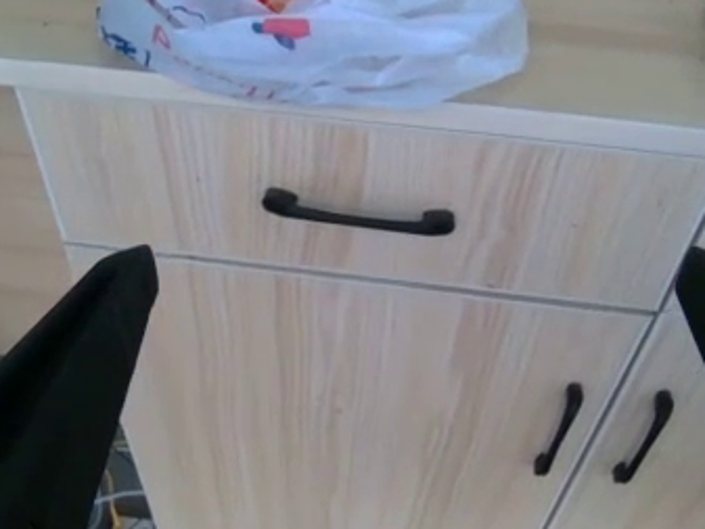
please estimate depth for the spot at pixel column 7, row 295
Don't use digits.
Answer:
One hundred thirty-five centimetres.
Give an estimate of the distance between the spot at pixel column 118, row 486 and the drawers at column 354, row 155. Don't use digits.
Answer:
One hundred two centimetres.
How far is the drawers at column 354, row 155 from where the picture was taken? Don't use digits.
Answer:
Forty-five centimetres.
Give me the range from the camera to the spot at pixel column 118, row 486. Don't use digits.
Answer:
One hundred twenty-five centimetres.
Could you work out the distance between the spot at pixel column 526, row 371 and the spot at pixel column 7, row 295? Don't use digits.
Answer:
One hundred thirteen centimetres.
What's the distance from my viewpoint to the spot at pixel column 438, row 362? Don't use digits.
Answer:
Fifty-seven centimetres.
How far is the spot at pixel column 252, row 24 away from the spot at pixel column 438, row 362? Don't use digits.
Answer:
Thirty-two centimetres.
What is the depth value of the spot at pixel column 21, row 258? Don't use digits.
Answer:
One hundred twenty-seven centimetres.
